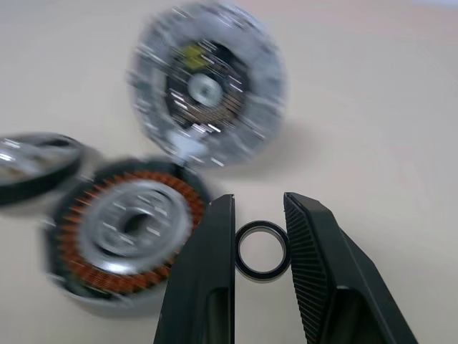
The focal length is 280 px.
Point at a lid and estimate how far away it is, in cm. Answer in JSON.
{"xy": [207, 80], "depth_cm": 16.3}
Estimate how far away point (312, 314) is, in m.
0.07
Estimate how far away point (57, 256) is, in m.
0.14
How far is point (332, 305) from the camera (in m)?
0.06
